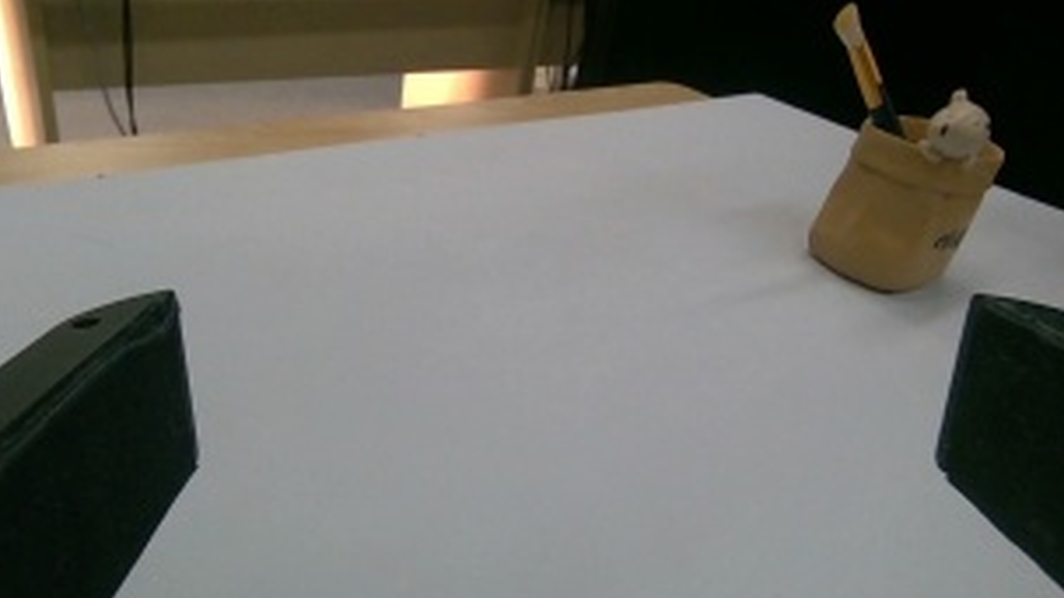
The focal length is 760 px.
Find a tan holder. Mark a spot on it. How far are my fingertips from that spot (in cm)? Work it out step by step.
Where the fingertips would meet: pixel (554, 317), depth ≈ 11.2 cm
Tan holder: pixel (901, 204), depth ≈ 38.6 cm
Forward = object depth - fingertip depth = 38.6 - 11.2 = 27.4 cm
Right of the fingertips ≈ 20.2 cm
Down from the fingertips ≈ -5.3 cm
Straight-line distance = sqrt(forward^2 + right^2 + down^2) = sqrt(27.4^2 + 20.2^2 + (-5.3)^2) = 34.5 cm
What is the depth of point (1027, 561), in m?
0.252
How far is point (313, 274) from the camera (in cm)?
33.8
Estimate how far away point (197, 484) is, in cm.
22.7
